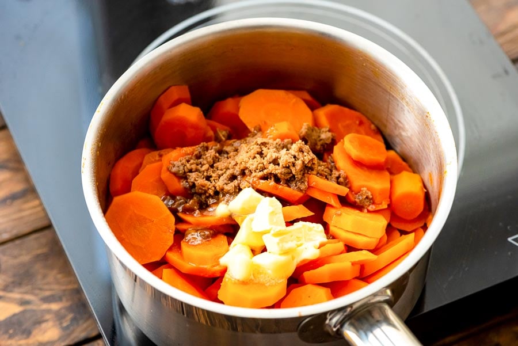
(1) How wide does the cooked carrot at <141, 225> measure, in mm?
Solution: I'd estimate 34 millimeters.
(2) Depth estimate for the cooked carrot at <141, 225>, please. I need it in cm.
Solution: Roughly 44 centimeters from the viewpoint.
